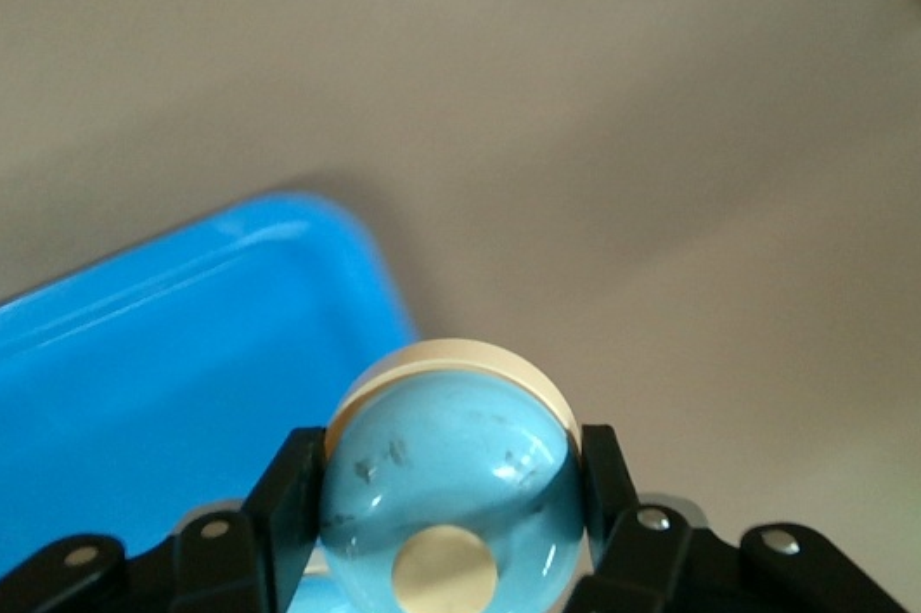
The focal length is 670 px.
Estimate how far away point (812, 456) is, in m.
0.384
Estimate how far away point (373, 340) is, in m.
0.271
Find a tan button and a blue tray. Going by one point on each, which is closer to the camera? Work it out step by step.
Tan button: pixel (444, 572), depth ~ 12.5 cm
Blue tray: pixel (123, 397), depth ~ 27.6 cm
Compare the depths: 12.5 < 27.6
Closer to the camera: tan button
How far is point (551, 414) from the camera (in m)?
0.145
